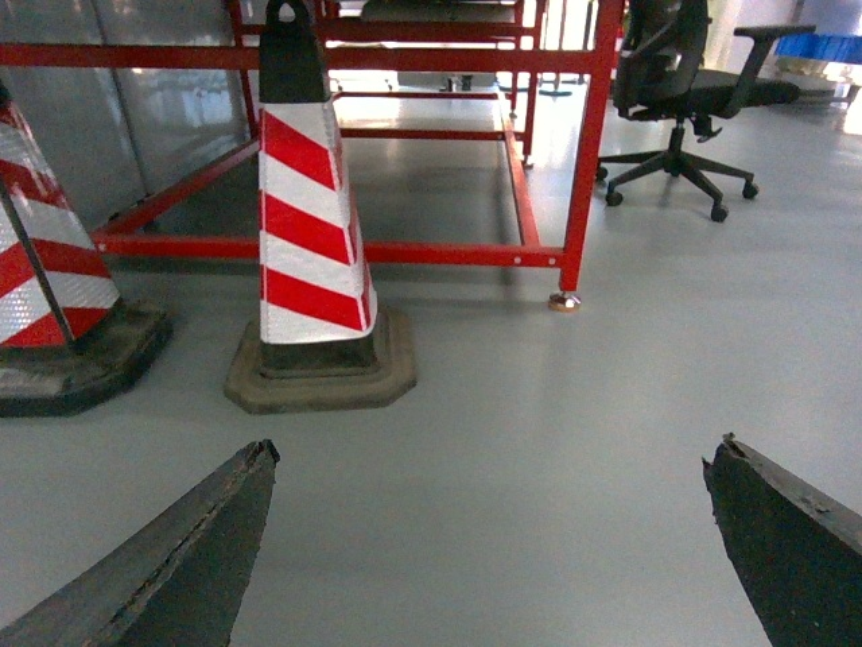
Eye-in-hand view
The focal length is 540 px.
Would carrying the caster wheel to the red strip move it farther from the camera or closer to the camera? Return JSON.
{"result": "closer"}
Which side of the image would the red strip move toward on its way to the caster wheel, the left or the right? Return JSON.
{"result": "right"}
Is the red strip too wide for the jaws at an opening of 7 cm? Return JSON.
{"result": false}
